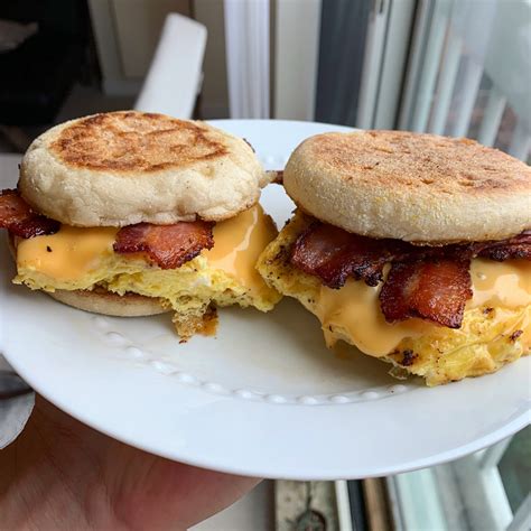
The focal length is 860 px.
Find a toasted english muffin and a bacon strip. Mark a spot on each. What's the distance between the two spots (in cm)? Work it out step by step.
Toasted english muffin: pixel (139, 171), depth: about 31.3 cm
Bacon strip: pixel (166, 241), depth: about 30.9 cm
Gap in the image plane: about 2.7 cm
Depth gap = 31.3 - 30.9 = 0.4 cm
Total distance = sqrt(gap in the image plane^2 + depth gap^2) = sqrt(2.7^2 + 0.4^2) = 2.7 cm
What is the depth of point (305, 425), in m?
0.284
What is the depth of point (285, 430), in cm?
28.1
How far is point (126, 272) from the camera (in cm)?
31.7
